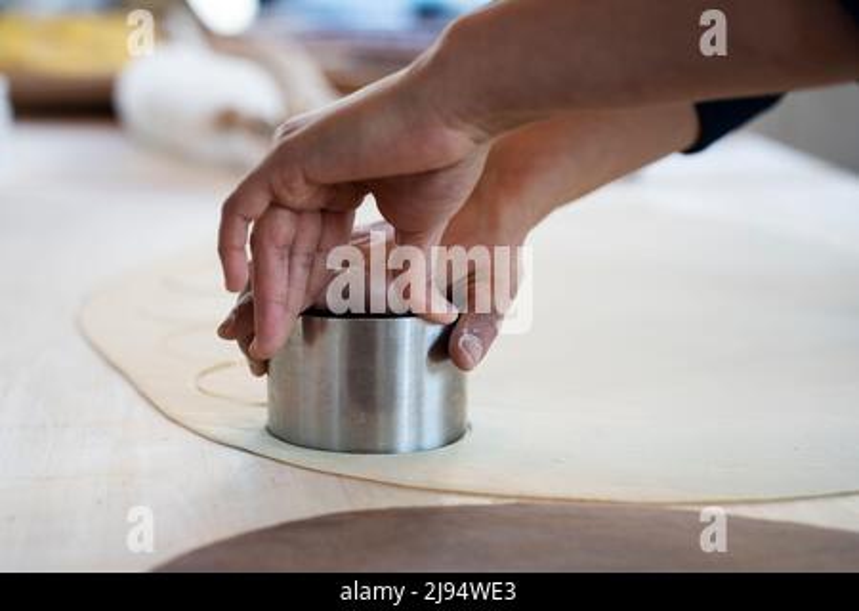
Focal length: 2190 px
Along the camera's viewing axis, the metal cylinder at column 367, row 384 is 1083 mm out.
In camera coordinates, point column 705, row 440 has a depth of 1138 mm.
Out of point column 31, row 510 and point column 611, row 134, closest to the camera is point column 31, row 510.
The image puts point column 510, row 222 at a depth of 1179 mm.
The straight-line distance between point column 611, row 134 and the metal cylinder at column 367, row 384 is 228 mm.
